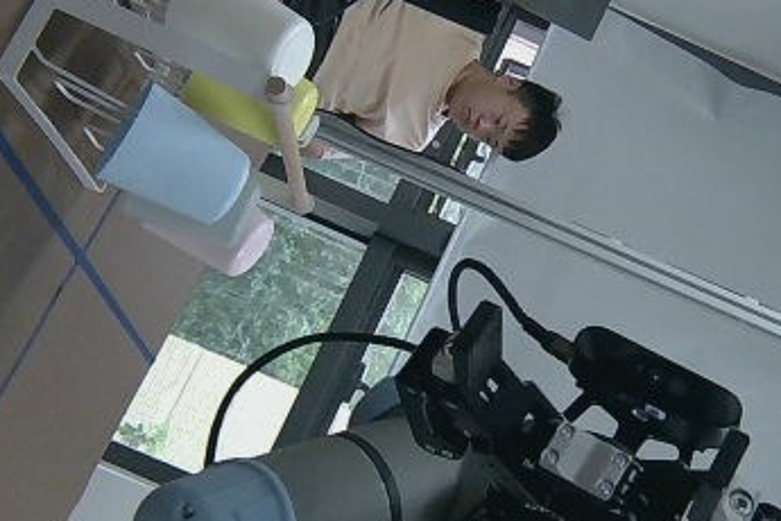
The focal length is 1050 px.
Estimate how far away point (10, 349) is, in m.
0.88
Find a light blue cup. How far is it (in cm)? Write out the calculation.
Position in the image: (168, 159)
Edges: (126, 130), (236, 198)
Size in pixels = √((236 − 126)² + (198 − 130)²) = 129 px
Physical size ≈ 8.1 cm
Distance from the camera = focal length × physical size ÷ size in pixels = 1050 × 8.1 ÷ 129 = 65.9 cm
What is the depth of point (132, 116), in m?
0.69
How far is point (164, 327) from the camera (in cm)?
130.1
